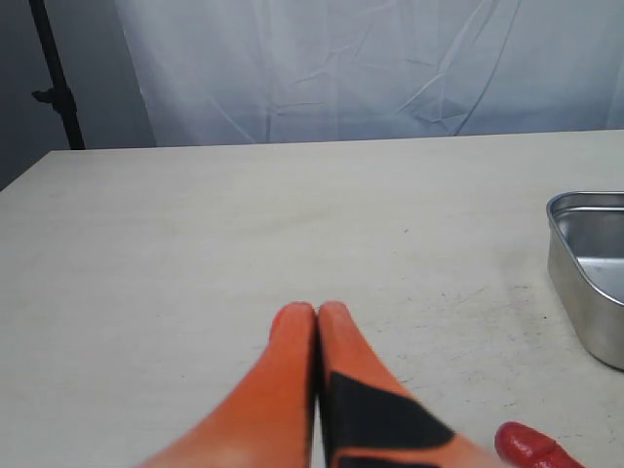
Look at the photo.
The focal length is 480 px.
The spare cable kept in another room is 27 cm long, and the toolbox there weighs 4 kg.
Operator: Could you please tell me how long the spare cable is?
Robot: 27 cm
Operator: Pixel [504, 185] and the dark stand pole near [56, 84]: which of them is farther from the lens?
Robot: dark stand pole near [56, 84]
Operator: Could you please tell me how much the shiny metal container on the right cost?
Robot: Sorry, the photo can't show that.
Operator: Is the distance from the camera to pixel [120, 248] greater than the distance to pixel [427, 123]? Yes or no?
Robot: no
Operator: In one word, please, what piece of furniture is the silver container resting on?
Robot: Table
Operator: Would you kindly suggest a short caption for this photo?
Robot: Gripper reaching over a pale surface
